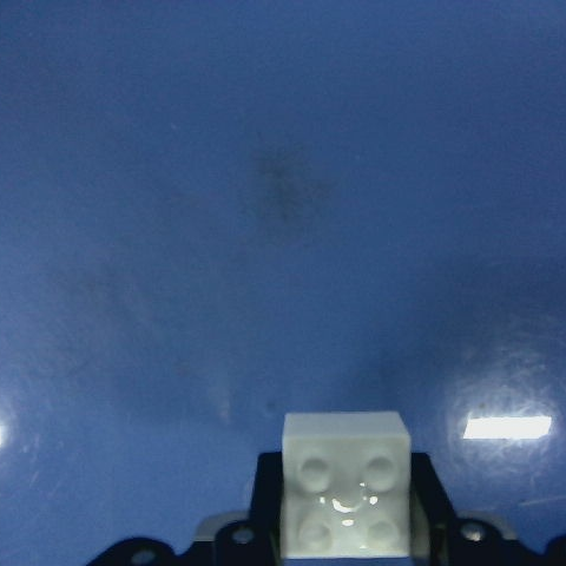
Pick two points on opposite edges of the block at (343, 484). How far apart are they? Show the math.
Real size ~ 2.9 cm
Endpoints: (284, 484), (408, 484)
Apparent size = 408 - 284 = 124 px
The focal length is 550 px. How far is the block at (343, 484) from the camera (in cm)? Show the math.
Distance = focal length * real size / apparent size = 550 * 2.9 / 124 = 12.9 cm
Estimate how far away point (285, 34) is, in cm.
16.2
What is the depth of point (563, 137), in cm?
16.2
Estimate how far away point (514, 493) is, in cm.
17.5
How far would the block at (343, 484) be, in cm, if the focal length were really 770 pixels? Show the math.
Distance = focal length * real size / apparent size = 770 * 2.9 / 124 = 18.0 cm
